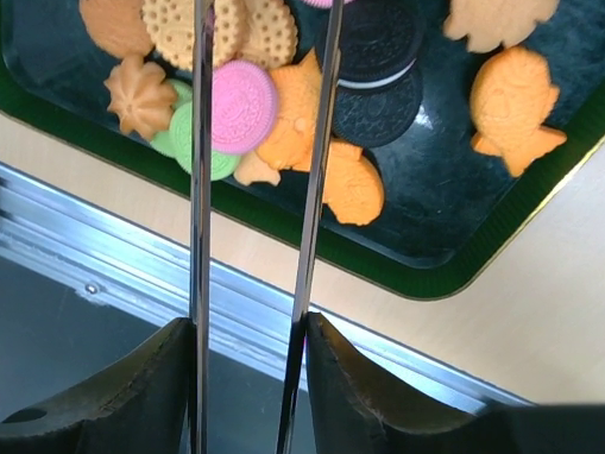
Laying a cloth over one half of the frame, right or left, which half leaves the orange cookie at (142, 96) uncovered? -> right
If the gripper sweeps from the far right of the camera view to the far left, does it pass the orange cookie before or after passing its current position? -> after
